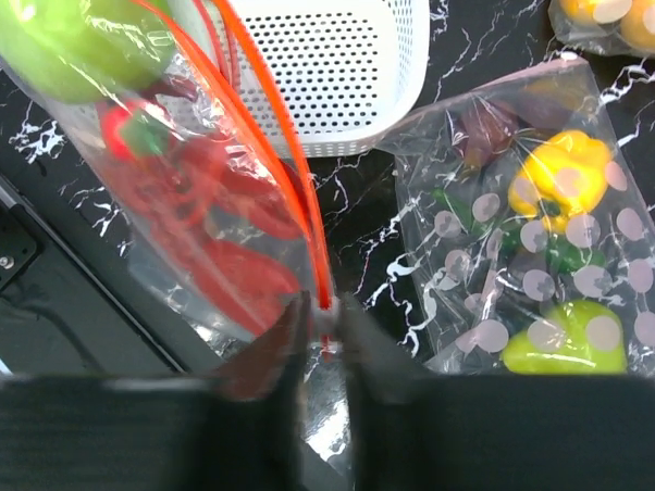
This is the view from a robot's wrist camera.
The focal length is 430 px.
The distance between the lens and the spot at (x=266, y=35) is 19 inches.
The spot at (x=607, y=76) is at a depth of 17 inches.
Along the camera's viewing axis, the spot at (x=173, y=316) is 17 inches out.
